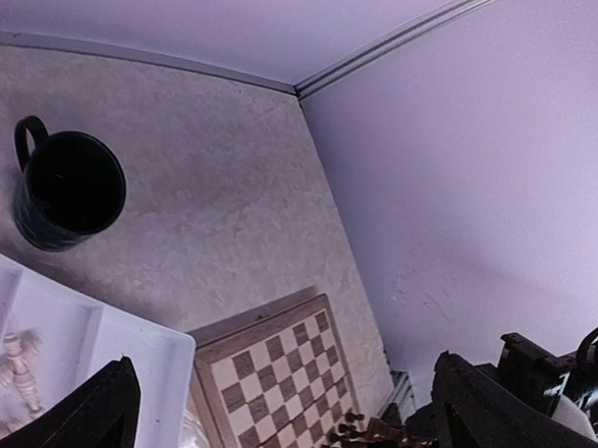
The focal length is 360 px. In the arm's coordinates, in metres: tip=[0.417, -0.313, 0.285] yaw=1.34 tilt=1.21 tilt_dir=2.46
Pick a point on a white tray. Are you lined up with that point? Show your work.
White tray: pixel (3, 297)
Where the gripper would land if it went straight down: (49, 371)
Error right in the picture ≈ -0.055 m
Error up in the picture ≈ 0.053 m
Picture right, in the arm's axes = (cos(yaw), sin(yaw)) = (cos(1.34), sin(1.34)) = (0.229, 0.973)
Picture up, in the arm's axes = (-sin(yaw), cos(yaw)) = (-0.973, 0.229)
Move = error right × picture right + error up × picture up = -0.055 × (0.229, 0.973) + 0.053 × (-0.973, 0.229) = (-0.064, -0.041) m
Goal = tip + move = (0.417, -0.313) + (-0.064, -0.041) = (0.353, -0.354) m
Distance to move = √((-0.064)² + (-0.041)²) = 0.076 m
Lined up (within 0.02 m)? 0.076 ≥ 0.02, so no
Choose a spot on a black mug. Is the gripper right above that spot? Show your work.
Black mug: pixel (70, 192)
Where the gripper would land if it went straight down: (49, 371)
Error right in the picture ≈ -0.020 m (as if seen from straight overhead; perspective puts the point's pixel right of the landing spot)
Error up in the picture ≈ 0.168 m
Picture right, in the arm's axes = (cos(yaw), sin(yaw)) = (cos(1.34), sin(1.34)) = (0.229, 0.973)
Picture up, in the arm's axes = (-sin(yaw), cos(yaw)) = (-0.973, 0.229)
Move = error right × picture right + error up × picture up = -0.020 × (0.229, 0.973) + 0.168 × (-0.973, 0.229) = (-0.168, 0.019) m
Goal = tip + move = (0.417, -0.313) + (-0.168, 0.019) = (0.249, -0.294) m
Distance to move = √((-0.168)² + 0.019²) = 0.169 m
Lined up (within 0.02 m)? 0.169 ≥ 0.02, so no
